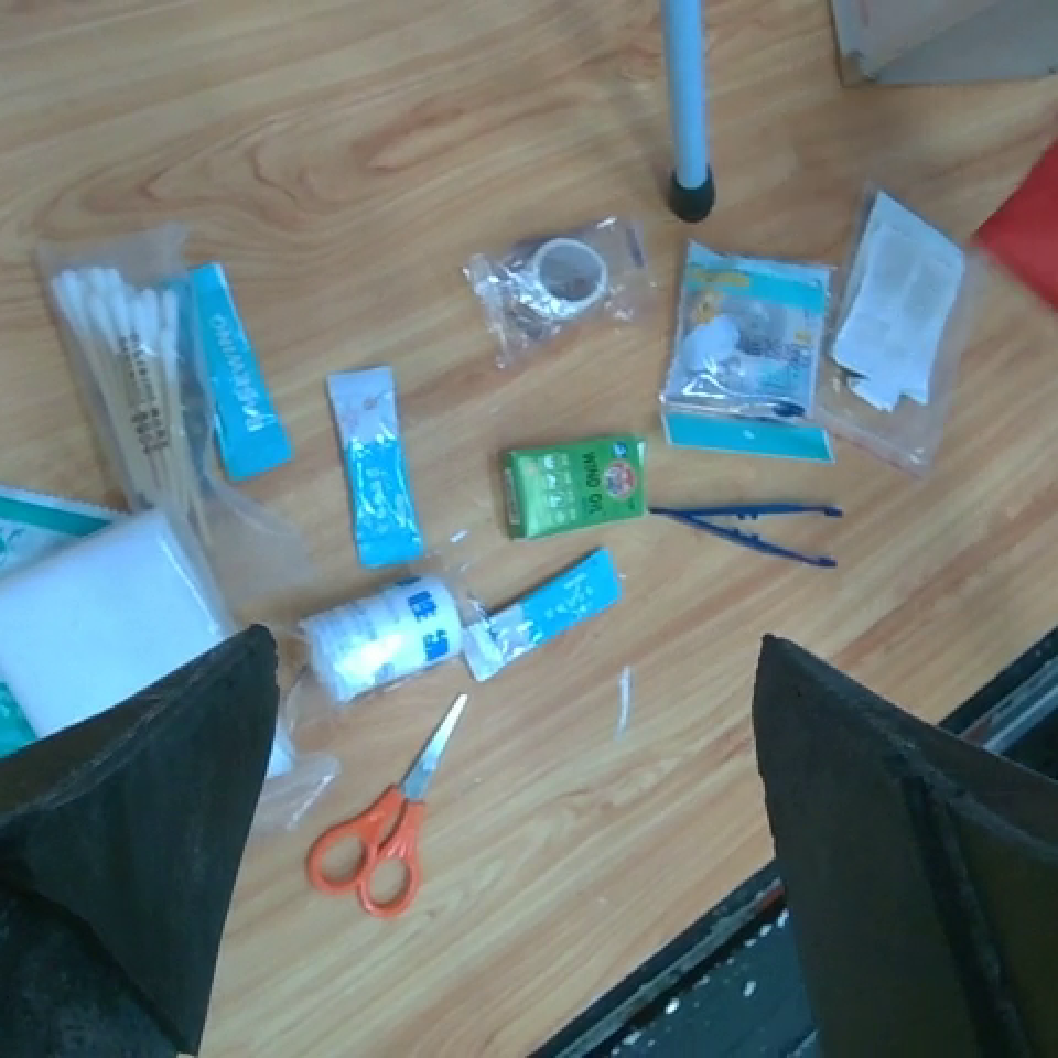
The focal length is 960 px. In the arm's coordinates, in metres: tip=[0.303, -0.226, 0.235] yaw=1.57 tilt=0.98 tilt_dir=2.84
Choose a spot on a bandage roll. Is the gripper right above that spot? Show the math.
Bandage roll: pixel (382, 638)
Where the gripper would land: (269, 599)
Error right in the picture ≈ 0.035 m
Error up in the picture ≈ -0.013 m
Picture right, in the arm's axes = (cos(yaw), sin(yaw)) = (cos(1.57), sin(1.57)) = (0.001, 1.000)
Picture up, in the arm's axes = (-sin(yaw), cos(yaw)) = (-1.000, 0.001)
Move = error right * picture right + error up * picture up = 0.035 * (0.001, 1.000) + (-0.013) * (-1.000, 0.001) = (0.013, 0.035) m
Goal = tip + move = (0.303, -0.226) + (0.013, 0.035) = (0.316, -0.191) m
Length of the move = sqrt(0.013^2 + 0.035^2) = 0.037 m
Lined up (within 0.02 m)? 0.037 >= 0.02, so no
